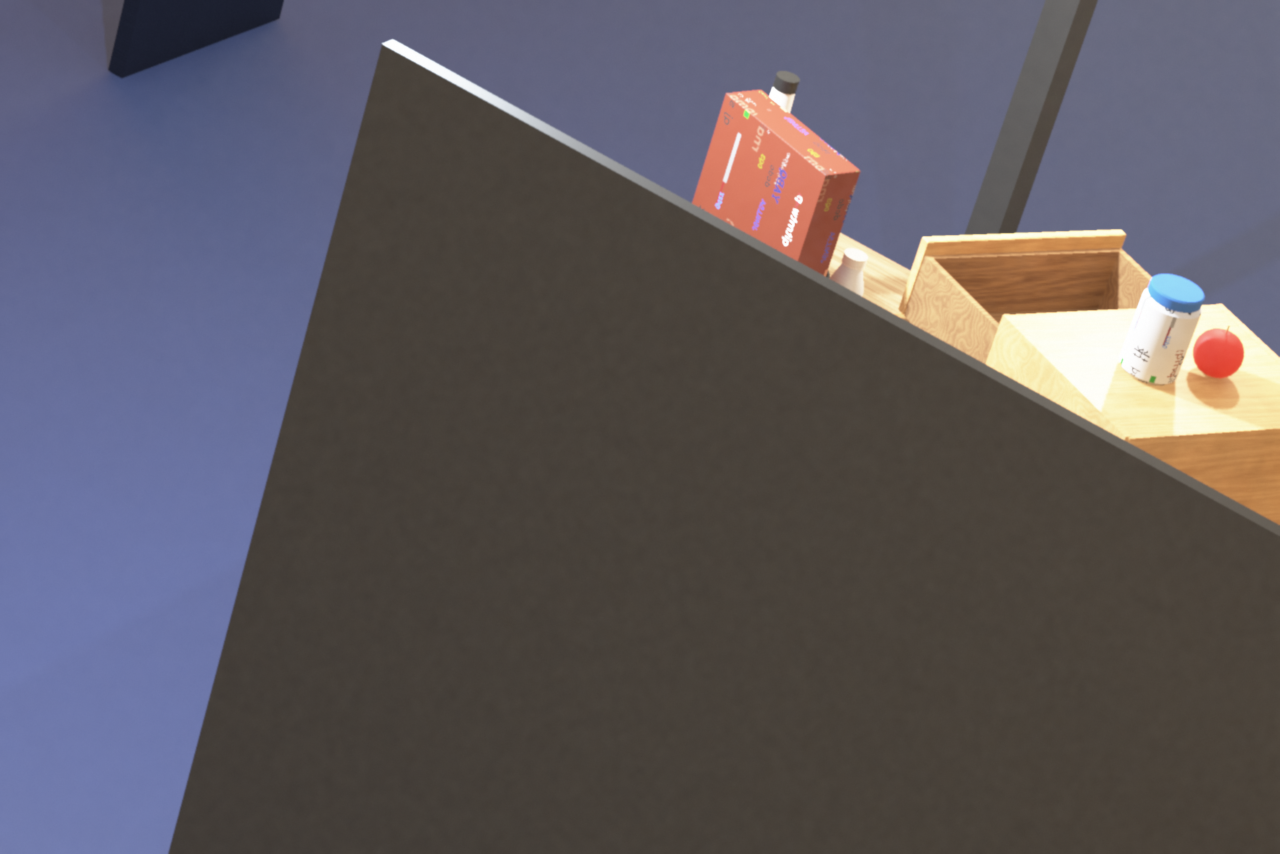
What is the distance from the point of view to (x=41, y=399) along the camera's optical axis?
256.70 inches

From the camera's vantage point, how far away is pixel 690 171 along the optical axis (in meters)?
7.75

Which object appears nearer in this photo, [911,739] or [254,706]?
[911,739]

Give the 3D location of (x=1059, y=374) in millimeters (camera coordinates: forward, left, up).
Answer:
(5079, -486, 61)

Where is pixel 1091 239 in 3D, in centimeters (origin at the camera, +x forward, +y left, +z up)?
(544.2, -56.1, 23.3)

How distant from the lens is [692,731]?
187.06 inches

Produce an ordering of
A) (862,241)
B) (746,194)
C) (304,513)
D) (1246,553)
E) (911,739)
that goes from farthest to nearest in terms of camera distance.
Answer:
(862,241)
(746,194)
(304,513)
(911,739)
(1246,553)

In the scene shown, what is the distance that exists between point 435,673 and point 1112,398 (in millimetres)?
845

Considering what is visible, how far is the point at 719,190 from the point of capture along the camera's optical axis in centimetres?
540.4

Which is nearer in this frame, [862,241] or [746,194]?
[746,194]

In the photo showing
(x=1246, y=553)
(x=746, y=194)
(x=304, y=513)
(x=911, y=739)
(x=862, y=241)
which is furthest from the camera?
(x=862, y=241)

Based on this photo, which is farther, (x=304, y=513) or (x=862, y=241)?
(x=862, y=241)

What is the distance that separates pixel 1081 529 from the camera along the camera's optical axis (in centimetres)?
440.9

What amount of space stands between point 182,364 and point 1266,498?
2.12 metres

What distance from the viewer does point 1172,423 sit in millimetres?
5043

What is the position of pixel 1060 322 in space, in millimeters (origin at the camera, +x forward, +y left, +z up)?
(5187, -498, 124)

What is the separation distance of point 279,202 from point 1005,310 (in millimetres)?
2112

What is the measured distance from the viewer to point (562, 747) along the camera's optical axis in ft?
15.93

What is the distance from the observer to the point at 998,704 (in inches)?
178.22

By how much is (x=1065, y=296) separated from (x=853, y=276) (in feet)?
0.90

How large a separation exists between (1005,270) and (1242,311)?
8.387 ft

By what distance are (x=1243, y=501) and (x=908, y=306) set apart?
48.9 cm

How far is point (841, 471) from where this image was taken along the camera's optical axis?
4544 millimetres
